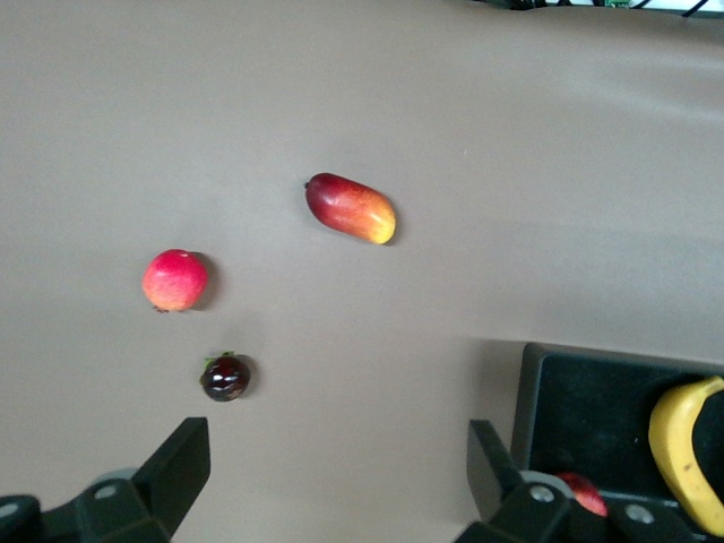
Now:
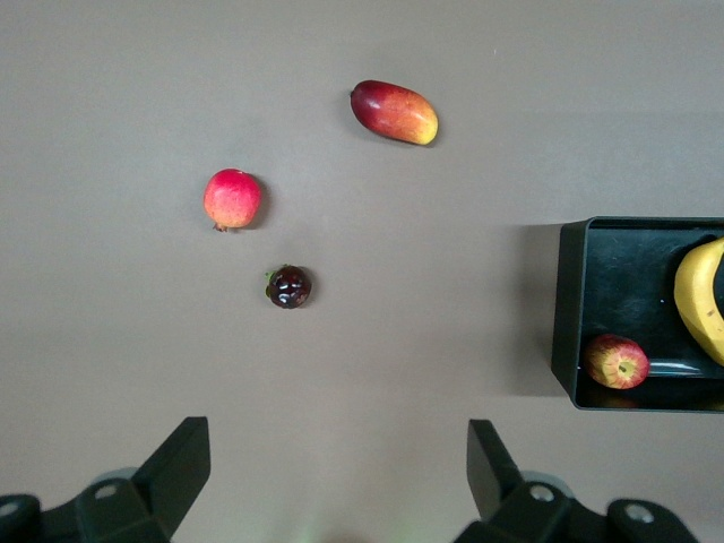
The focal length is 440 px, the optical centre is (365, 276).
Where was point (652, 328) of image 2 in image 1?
[621, 469]
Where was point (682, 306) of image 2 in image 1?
[657, 450]
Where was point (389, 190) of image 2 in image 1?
[342, 286]
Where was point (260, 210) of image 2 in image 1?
[206, 293]
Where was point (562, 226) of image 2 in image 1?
[526, 344]
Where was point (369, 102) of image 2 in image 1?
[322, 196]
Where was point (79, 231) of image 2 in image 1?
[26, 292]
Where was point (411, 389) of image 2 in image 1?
[347, 502]
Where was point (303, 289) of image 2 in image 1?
[239, 382]
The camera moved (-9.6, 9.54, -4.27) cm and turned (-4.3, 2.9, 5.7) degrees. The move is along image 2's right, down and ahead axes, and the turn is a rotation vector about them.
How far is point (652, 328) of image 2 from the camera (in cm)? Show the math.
In image 1: (621, 469)
Lens distortion: small
With the camera's turn undone = (621, 469) rotated by (4.3, -2.9, -5.7) degrees = (601, 403)
Parallax in y = 403 - 328 = 75 px
Pixels from centre = 403 - 276 = 127 px
Depth = (focal length * move down - pixels from centre * move ahead) / parallax = (440 * 9.54 - 127 * (-4.27)) / 75 = (4197.6 - (-542.29)) / 75 = 4739.89 / 75 = 63.2 cm
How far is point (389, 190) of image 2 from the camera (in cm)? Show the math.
In image 1: (342, 286)
Lens distortion: small
With the camera's turn undone = (342, 286) rotated by (4.3, -2.9, -5.7) degrees = (319, 256)
Parallax in x = 319 - 389 = -70 px
Pixels from centre = 319 - 365 = -46 px
Depth = (focal length * move right - pixels from centre * move ahead) / parallax = (440 * (-9.6) - (-46) * (-4.27)) / (-70) = (-4224 - 196.42) / (-70) = -4420.42 / (-70) = 63.1 cm
